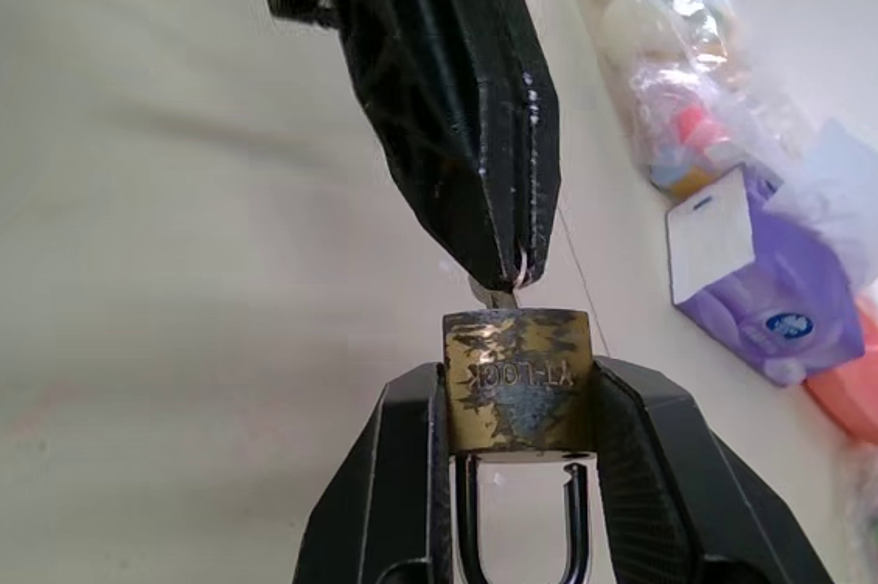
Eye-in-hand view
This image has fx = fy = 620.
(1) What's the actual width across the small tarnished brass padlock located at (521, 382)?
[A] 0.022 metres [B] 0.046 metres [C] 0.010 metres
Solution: [A] 0.022 metres
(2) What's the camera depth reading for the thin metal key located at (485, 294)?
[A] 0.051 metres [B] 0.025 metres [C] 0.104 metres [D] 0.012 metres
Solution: [C] 0.104 metres
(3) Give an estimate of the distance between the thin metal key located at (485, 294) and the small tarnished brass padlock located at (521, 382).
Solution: 0.018 metres
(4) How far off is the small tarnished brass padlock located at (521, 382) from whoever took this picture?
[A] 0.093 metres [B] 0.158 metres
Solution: [A] 0.093 metres
